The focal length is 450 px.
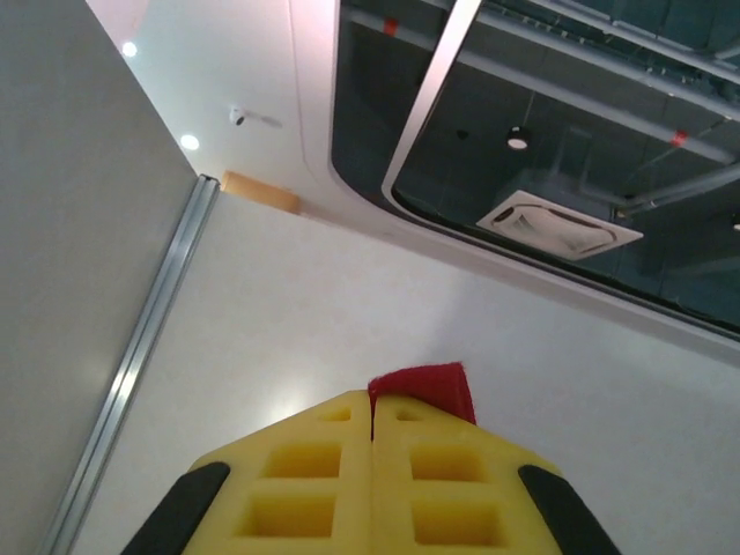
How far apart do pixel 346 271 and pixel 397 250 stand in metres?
0.091

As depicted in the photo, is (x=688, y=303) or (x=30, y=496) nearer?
(x=30, y=496)

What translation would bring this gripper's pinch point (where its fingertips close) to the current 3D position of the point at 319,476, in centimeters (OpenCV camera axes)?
(-0.9, 0.3, -2.1)

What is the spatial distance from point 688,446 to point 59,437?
3.183ft

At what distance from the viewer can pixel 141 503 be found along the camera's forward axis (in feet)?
2.283

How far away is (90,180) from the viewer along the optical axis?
0.483m

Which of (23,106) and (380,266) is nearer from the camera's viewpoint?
(23,106)

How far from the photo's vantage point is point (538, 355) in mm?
743

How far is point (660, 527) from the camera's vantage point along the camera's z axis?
2.444 feet

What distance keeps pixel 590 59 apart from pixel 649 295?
209.1 cm

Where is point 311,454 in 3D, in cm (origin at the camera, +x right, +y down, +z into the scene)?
(-0.9, 2.9, 7.2)

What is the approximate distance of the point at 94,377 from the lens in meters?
0.634

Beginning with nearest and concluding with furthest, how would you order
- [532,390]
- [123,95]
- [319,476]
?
[319,476], [123,95], [532,390]

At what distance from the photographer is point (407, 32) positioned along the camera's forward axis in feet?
6.779

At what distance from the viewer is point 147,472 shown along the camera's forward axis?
700 mm

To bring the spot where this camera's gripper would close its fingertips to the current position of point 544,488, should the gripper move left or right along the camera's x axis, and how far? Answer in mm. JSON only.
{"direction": "right", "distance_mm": 22}

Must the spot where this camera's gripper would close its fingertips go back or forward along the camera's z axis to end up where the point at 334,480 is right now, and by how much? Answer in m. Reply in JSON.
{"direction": "back", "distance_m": 0.033}

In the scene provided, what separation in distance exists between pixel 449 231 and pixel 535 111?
1.061 m

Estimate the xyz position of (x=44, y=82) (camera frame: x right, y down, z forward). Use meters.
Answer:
(-0.275, -0.164, 0.380)

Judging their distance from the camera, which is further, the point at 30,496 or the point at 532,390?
the point at 532,390

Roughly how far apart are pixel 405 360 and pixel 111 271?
44.3 cm

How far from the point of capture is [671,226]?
284.2cm

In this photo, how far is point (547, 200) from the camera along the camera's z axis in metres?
2.620

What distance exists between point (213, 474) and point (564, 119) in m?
2.628

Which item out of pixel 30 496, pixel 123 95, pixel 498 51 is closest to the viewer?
pixel 123 95

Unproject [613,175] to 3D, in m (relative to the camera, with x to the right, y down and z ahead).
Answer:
(1.424, -0.583, 2.611)

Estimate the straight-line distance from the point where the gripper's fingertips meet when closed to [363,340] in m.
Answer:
0.642
